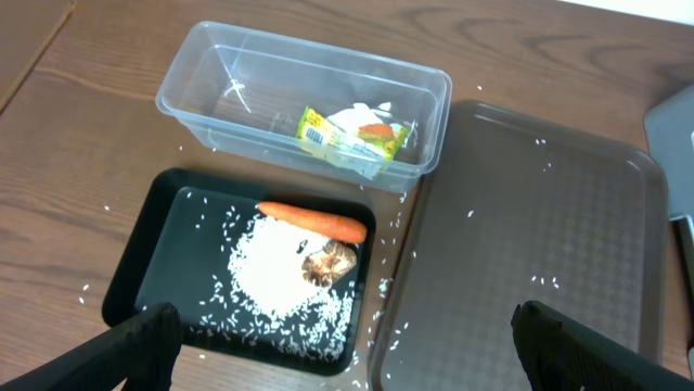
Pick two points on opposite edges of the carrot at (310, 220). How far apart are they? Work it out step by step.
Actual size ~ 13.5 cm
Edges: (258, 207), (366, 234)
Apparent size = sqrt((366 - 258)**2 + (234 - 207)**2) = 111 px
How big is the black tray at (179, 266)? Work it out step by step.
Actual size ~ 27.6 cm
Edges: (129, 242), (363, 294)
Apparent size = sqrt((363 - 129)**2 + (294 - 242)**2) = 240 px
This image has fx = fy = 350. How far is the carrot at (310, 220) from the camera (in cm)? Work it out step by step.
Depth = focal length * actual size / apparent size = 350 * 13.5 / 111 = 42.6 cm
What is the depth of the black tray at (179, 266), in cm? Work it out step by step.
Depth = focal length * actual size / apparent size = 350 * 27.6 / 240 = 40.2 cm
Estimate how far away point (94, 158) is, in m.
0.47
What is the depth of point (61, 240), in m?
0.43
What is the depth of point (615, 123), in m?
0.50
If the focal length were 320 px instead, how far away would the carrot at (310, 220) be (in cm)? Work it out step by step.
Depth = focal length * actual size / apparent size = 320 * 13.5 / 111 = 38.9 cm
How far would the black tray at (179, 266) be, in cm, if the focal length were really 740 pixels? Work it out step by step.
Depth = focal length * actual size / apparent size = 740 * 27.6 / 240 = 85.1 cm
